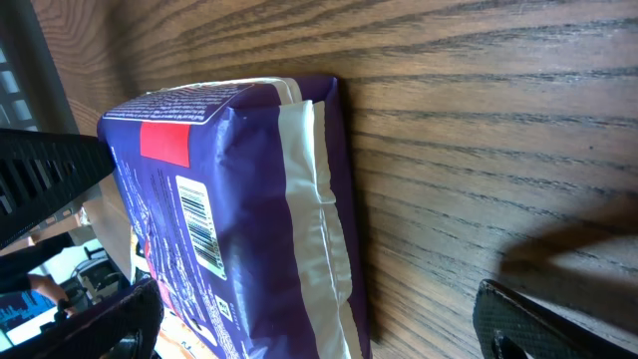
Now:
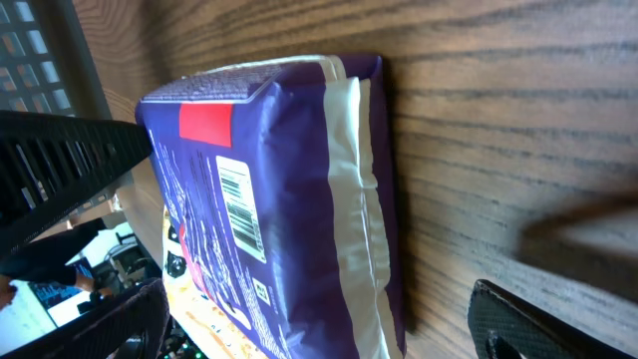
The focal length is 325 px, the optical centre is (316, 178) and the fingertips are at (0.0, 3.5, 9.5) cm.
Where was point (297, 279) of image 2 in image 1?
[257, 295]
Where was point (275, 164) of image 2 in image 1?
[232, 184]
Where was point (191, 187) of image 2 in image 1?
[154, 205]
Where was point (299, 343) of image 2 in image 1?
[262, 358]
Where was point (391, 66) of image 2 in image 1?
[347, 86]
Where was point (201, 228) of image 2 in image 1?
[165, 246]
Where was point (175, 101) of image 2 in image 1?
[136, 119]
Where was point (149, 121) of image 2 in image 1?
[110, 138]
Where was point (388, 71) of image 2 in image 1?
[344, 91]
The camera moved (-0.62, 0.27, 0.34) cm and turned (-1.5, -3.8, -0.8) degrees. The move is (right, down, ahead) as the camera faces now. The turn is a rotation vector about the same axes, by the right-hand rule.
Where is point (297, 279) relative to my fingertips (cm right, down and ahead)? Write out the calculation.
Match in image 1: (257, 295)
Lens distortion: small
Corrected for the turn = (257, 295) rotated by (1.5, 3.8, 0.8) degrees = (278, 284)
Shift in x = 278 − 297 = -19 px
Pixels from centre = 278 − 316 = -38 px
Depth = (focal length × move right − pixels from centre × move ahead) / shift = (325 × (-0.62) − (-38) × 0.34) / (-19) = (-201.5 − (-12.92)) / (-19) = -188.58 / (-19) = 9.9 cm
Right of the camera = (x − centre x) × depth / focal length = (297 − 316) × 9.9 / 325 = -0.6 cm
Down from the camera = (y − centre y) × depth / focal length = (279 − 178) × 9.9 / 325 = 3.1 cm
From the fingertips = (right, down, depth) − fingertips = (-0.6, 3.1, 9.9) − (0.0, 3.5, 9.5) = (-0.6, -0.4, 0.4) cm
Between the fingers? maybe
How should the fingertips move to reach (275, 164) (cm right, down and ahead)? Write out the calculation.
Match in image 1: (232, 184)
Lens distortion: small
Corrected for the turn = (232, 184) rotated by (1.5, 3.8, 0.8) degrees = (255, 174)
Shift in x = 255 − 275 = -20 px
Pixels from centre = 255 − 316 = -61 px
Depth = (focal length × move right − pixels from centre × move ahead) / shift = (325 × (-0.62) − (-61) × 0.34) / (-20) = (-201.5 − (-20.74)) / (-20) = -180.76 / (-20) = 9.0 cm
Right of the camera = (x − centre x) × depth / focal length = (275 − 316) × 9.0 / 325 = -1.1 cm
Down from the camera = (y − centre y) × depth / focal length = (164 − 178) × 9.0 / 325 = -0.4 cm
From the fingertips = (right, down, depth) − fingertips = (-1.1, -0.4, 9.0) − (0.0, 3.5, 9.5) = (-1.1, -3.9, -0.5) cm
Between the fingers? no
